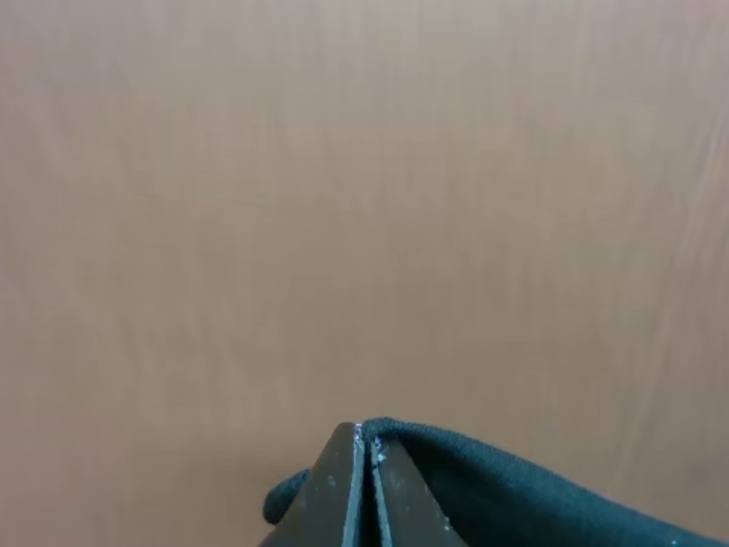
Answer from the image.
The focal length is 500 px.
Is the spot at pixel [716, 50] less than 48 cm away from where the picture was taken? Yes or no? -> Yes
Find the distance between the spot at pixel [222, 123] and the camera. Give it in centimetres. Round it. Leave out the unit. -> 20
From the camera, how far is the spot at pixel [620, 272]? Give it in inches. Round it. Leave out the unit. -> 10
